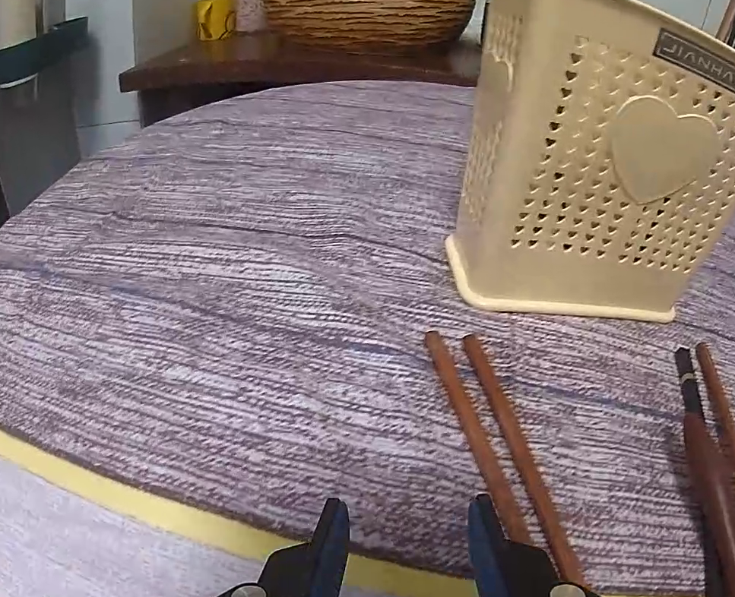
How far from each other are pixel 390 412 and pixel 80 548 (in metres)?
0.124

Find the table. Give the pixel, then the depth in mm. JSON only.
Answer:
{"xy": [223, 307], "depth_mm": 208}

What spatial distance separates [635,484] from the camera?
148 millimetres

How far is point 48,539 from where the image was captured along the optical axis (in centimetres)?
11.7

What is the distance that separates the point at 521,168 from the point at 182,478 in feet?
0.553

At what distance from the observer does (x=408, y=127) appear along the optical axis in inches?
16.02

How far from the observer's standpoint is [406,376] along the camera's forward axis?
0.183 metres

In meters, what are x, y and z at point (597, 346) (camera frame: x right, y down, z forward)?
(0.110, 0.020, 0.204)

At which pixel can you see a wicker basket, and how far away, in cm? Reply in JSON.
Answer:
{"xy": [368, 14], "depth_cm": 63.5}

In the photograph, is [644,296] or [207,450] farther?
[644,296]

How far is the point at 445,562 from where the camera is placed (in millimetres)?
126

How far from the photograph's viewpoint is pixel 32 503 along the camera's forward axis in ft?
0.416

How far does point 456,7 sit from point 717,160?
66.5 centimetres

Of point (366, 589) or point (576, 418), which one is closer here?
point (366, 589)

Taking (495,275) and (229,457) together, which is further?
(495,275)

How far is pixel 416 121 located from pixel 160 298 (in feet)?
1.004

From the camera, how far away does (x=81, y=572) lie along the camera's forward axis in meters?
0.111

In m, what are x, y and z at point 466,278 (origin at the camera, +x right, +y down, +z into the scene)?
(0.048, -0.011, 0.226)

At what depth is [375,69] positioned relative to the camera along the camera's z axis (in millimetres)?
654

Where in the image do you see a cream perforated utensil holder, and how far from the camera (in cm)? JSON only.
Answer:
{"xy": [611, 183], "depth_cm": 17.3}
